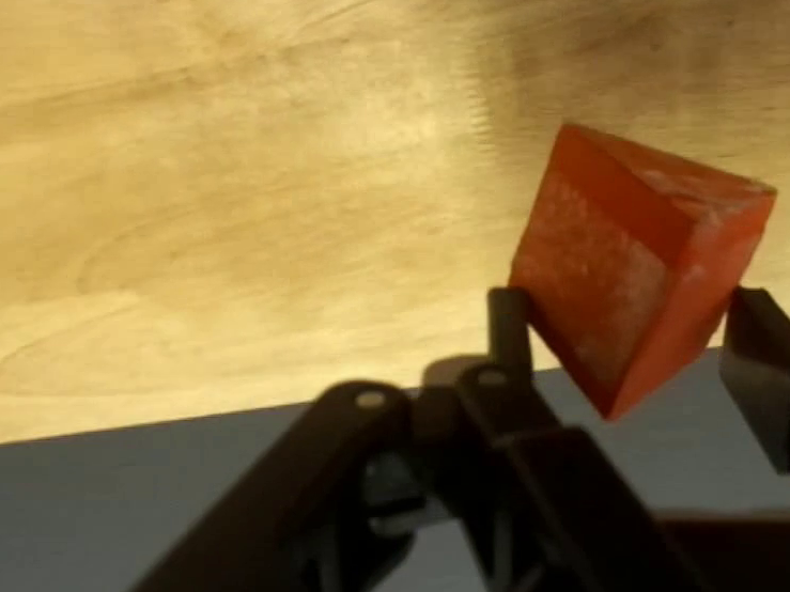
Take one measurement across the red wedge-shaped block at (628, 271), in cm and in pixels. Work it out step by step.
True size ≈ 4.7 cm
Edge pixels: (585, 393), (671, 155)
Size in the image = √((671 - 585)² + (393 - 155)²) = 253 px
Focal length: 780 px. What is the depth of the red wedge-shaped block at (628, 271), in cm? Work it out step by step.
Distance = focal length · true size / size in the image = 780 · 4.7 / 253 = 14.5 cm
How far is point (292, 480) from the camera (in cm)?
9.8
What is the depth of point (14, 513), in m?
0.356
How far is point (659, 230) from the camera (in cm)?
13.0
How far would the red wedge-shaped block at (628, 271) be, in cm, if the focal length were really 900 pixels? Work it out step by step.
Distance = focal length · true size / size in the image = 900 · 4.7 / 253 = 16.7 cm
